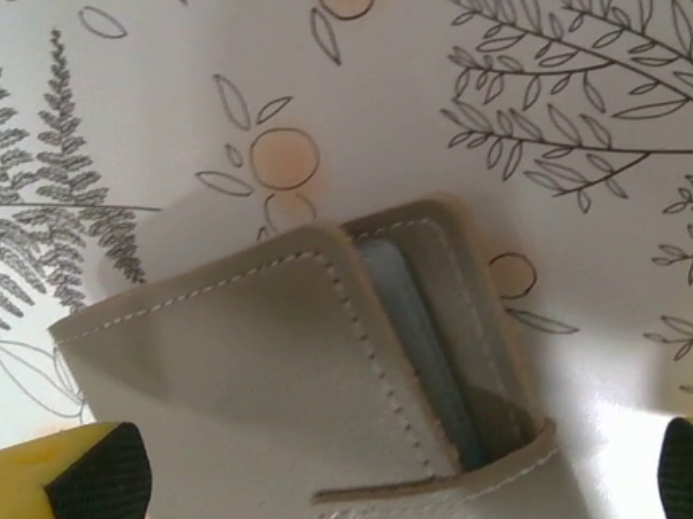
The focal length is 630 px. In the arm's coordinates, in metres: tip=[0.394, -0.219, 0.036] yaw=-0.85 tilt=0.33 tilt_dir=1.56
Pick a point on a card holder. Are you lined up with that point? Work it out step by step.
Card holder: at (303, 396)
Going straight down, the gripper lands at: (401, 448)
Offset right in the image ≈ -0.014 m
Offset up in the image ≈ 0.008 m
Image right, in the arm's axes = (cos(yaw), sin(yaw)) = (cos(-0.85), sin(-0.85)) = (0.660, -0.751)
Image up, in the arm's axes = (-sin(yaw), cos(yaw)) = (0.751, 0.660)
Move = offset right × image right + offset up × image up = -0.014 × (0.660, -0.751) + 0.008 × (0.751, 0.660) = (-0.003, 0.016) m
New position = tip + move = (0.394, -0.219) + (-0.003, 0.016) = (0.391, -0.203) m
Length of the move = √((-0.003)² + 0.016²) = 0.016 m
Lined up (within 0.02 m)? 0.016 < 0.02, so yes
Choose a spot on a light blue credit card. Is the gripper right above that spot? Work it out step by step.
Light blue credit card: at (414, 323)
Going straight down, the gripper lands at: (401, 448)
Offset right in the image ≈ 0.001 m
Offset up in the image ≈ 0.019 m
Image right, in the arm's axes = (cos(yaw), sin(yaw)) = (cos(-0.85), sin(-0.85)) = (0.660, -0.751)
Image up, in the arm's axes = (-sin(yaw), cos(yaw)) = (0.751, 0.660)
Move = offset right × image right + offset up × image up = 0.001 × (0.660, -0.751) + 0.019 × (0.751, 0.660) = (0.015, 0.012) m
New position = tip + move = (0.394, -0.219) + (0.015, 0.012) = (0.409, -0.207) m
Length of the move = √(0.015² + 0.012²) = 0.019 m
Lined up (within 0.02 m)? 0.019 < 0.02, so yes
